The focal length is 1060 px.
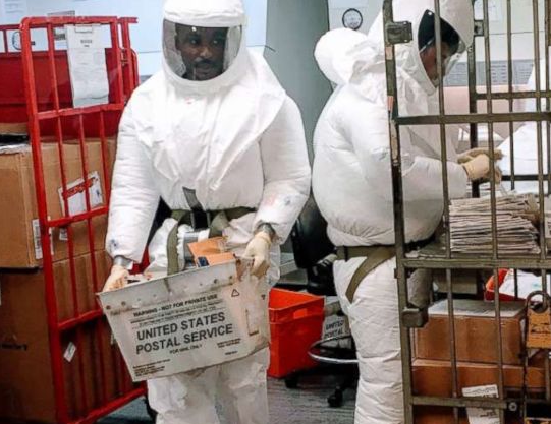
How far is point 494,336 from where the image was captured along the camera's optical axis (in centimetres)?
262

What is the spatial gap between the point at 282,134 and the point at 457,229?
0.69m

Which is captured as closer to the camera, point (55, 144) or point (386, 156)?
point (386, 156)

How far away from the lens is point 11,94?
4254mm

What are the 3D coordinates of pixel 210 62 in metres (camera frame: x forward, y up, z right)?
(3.02, 0.42, -0.18)

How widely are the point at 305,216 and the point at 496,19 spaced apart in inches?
56.1

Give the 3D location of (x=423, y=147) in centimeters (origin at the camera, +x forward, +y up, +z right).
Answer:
(289, 17, 40)

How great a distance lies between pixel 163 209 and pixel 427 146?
0.92m

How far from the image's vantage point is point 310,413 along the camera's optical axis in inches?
165

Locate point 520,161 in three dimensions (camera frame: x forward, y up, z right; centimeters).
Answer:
(378, 18, 88)

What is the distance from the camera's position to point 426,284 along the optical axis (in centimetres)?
291

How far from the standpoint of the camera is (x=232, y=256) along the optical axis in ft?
9.46

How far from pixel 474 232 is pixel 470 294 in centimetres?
53

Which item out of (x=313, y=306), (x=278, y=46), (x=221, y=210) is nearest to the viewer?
(x=221, y=210)

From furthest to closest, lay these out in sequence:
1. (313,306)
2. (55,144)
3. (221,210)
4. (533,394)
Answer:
(313,306)
(55,144)
(221,210)
(533,394)

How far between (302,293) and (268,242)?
184cm

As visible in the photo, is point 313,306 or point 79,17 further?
point 313,306

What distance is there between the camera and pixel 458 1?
2799mm

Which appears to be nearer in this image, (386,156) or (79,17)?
(386,156)

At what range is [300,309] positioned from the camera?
181 inches

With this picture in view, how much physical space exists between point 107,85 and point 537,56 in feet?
6.11

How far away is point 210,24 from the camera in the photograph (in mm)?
2965

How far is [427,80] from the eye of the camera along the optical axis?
113 inches
